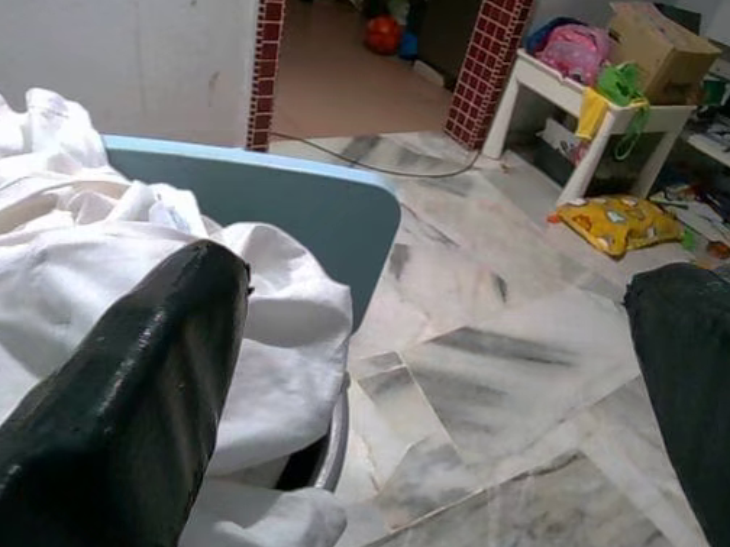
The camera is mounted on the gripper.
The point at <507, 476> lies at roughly 102 cm from the camera.
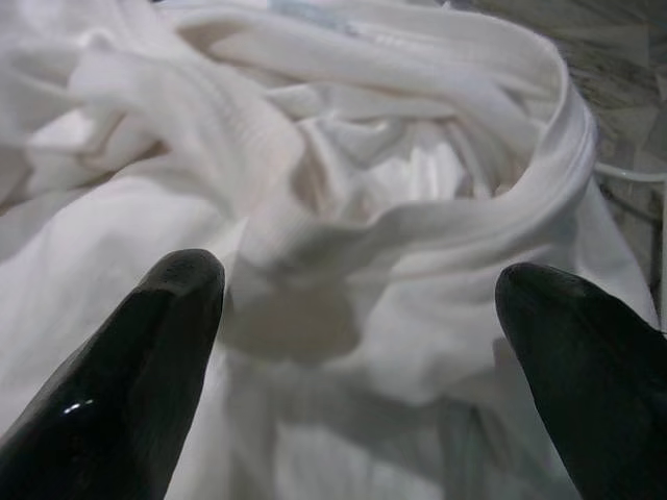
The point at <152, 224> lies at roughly 12 cm from the camera.
